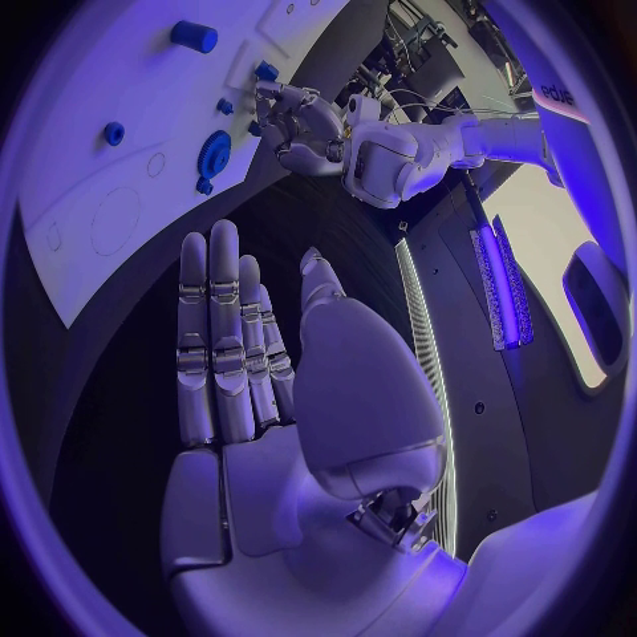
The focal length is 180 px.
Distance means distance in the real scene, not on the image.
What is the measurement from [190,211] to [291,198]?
1252mm

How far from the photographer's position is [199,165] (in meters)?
0.18

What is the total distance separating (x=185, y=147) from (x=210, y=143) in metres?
0.04

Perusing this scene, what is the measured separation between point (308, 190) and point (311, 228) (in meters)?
0.52

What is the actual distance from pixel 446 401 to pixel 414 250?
1.86m

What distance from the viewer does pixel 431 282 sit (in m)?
1.89

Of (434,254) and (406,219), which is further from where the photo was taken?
(406,219)

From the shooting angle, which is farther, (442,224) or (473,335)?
(442,224)

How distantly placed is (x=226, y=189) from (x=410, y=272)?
2532 mm

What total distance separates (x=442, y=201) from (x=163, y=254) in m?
3.23

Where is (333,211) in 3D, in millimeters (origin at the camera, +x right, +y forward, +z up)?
(201, 1731, 898)

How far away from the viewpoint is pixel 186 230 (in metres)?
0.25

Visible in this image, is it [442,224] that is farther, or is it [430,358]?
[442,224]

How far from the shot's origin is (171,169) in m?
0.14

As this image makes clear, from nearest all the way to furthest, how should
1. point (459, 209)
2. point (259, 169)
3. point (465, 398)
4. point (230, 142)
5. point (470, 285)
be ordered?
1. point (230, 142)
2. point (259, 169)
3. point (465, 398)
4. point (470, 285)
5. point (459, 209)

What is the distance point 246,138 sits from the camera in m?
0.24

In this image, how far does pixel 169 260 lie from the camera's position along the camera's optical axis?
0.812ft

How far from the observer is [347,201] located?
2.17m

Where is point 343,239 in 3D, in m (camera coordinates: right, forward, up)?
(0.268, 1.603, 0.599)

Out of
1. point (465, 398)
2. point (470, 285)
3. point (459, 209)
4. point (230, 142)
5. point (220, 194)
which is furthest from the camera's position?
point (459, 209)

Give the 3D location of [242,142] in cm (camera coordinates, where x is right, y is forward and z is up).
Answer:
(-12.7, 24.0, 24.8)

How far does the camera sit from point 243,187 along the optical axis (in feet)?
1.25

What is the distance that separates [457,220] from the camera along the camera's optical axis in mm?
1745
